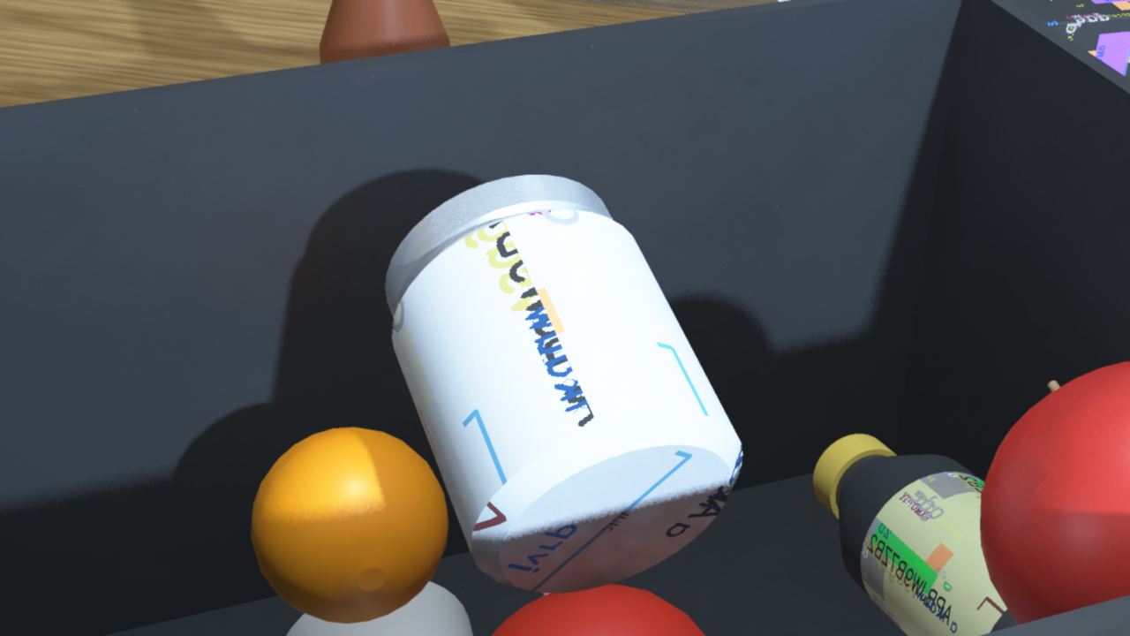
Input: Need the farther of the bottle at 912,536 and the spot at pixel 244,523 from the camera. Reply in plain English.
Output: Comparing the spot at pixel 244,523 and the bottle at 912,536, the more distant object is the spot at pixel 244,523.
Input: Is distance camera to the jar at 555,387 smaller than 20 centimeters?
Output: no
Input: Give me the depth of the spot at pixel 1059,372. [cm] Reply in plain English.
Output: The distance between the camera and the spot at pixel 1059,372 comes out to 55.9 centimeters.
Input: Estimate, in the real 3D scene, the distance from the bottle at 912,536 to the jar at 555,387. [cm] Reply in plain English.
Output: A string stretched from the bottle at 912,536 to the jar at 555,387 would measure 13.7 centimeters.
